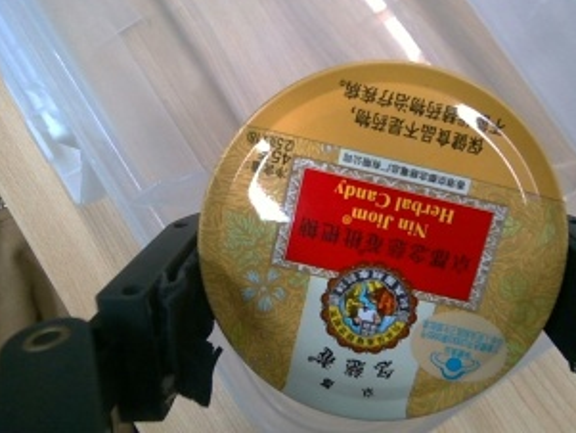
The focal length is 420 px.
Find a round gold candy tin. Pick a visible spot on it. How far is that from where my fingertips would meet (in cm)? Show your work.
Where the fingertips would meet: pixel (370, 227), depth ≈ 11.2 cm
Round gold candy tin: pixel (383, 238), depth ≈ 7.4 cm
Forward = object depth - fingertip depth = 7.4 - 11.2 = -3.8 cm
Right of the fingertips ≈ -0.1 cm
Down from the fingertips ≈ 0.0 cm
Straight-line distance = √(forward² + right² + down²) = √((-3.8)² + (-0.1)² + 0.0²) = 3.8 cm
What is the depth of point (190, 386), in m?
0.074
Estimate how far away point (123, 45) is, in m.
0.230
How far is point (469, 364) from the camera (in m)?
0.077
